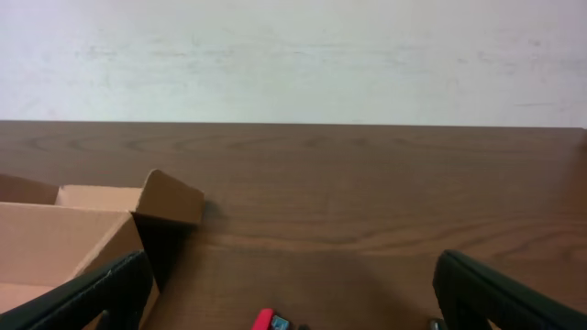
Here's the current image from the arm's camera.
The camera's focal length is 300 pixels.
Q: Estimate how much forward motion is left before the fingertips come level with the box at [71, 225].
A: Around 127 millimetres to go.
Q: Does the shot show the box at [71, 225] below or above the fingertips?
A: In the shot, the box at [71, 225] is above the fingertips.
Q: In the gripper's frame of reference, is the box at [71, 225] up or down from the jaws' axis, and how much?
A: Move the gripper 77 millimetres down.
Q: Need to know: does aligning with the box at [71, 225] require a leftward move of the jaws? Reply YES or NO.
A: YES
